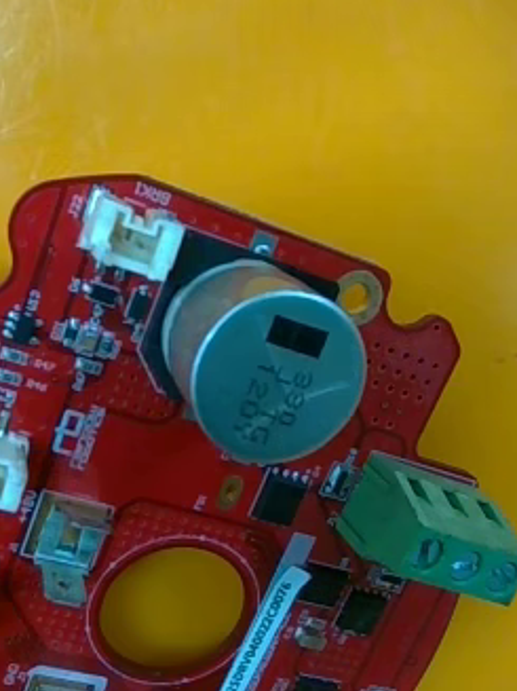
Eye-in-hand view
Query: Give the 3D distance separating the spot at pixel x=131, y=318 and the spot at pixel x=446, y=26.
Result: Approx. 0.049 m
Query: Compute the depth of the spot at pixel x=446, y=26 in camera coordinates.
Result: Approx. 0.101 m
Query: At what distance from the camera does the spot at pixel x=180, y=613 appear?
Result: Approx. 0.100 m
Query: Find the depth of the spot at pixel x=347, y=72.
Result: Approx. 0.099 m
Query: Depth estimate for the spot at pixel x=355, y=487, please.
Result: Approx. 0.100 m
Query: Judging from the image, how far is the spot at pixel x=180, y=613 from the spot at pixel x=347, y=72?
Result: Approx. 0.067 m
